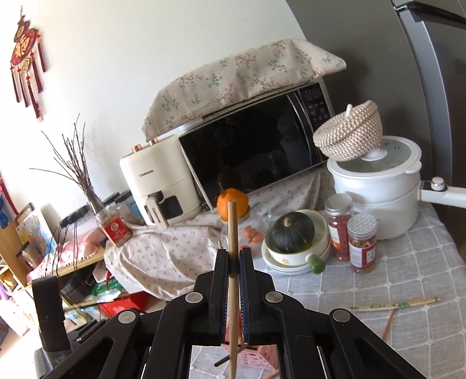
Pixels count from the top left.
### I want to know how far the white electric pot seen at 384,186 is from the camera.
about 33.8 cm

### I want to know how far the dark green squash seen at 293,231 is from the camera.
about 44.3 cm

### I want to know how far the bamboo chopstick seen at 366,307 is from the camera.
about 29.6 cm

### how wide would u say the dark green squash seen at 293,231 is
about 10.0 cm

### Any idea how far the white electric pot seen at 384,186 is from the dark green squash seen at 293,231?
about 21.5 cm

